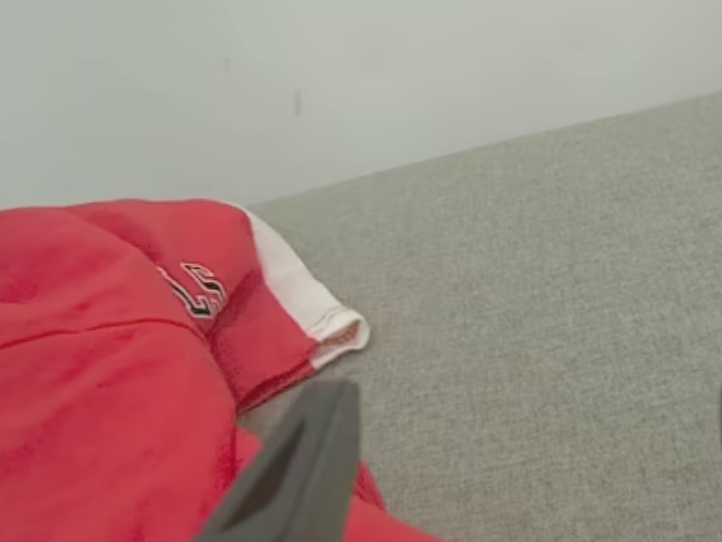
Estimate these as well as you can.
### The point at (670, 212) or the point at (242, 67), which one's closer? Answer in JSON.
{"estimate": "point at (670, 212)"}

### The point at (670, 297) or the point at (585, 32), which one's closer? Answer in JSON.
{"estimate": "point at (670, 297)"}

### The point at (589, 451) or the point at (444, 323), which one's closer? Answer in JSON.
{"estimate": "point at (589, 451)"}

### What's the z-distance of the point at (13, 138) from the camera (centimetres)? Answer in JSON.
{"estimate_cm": 66.8}

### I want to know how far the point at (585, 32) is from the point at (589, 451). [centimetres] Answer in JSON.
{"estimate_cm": 40.7}

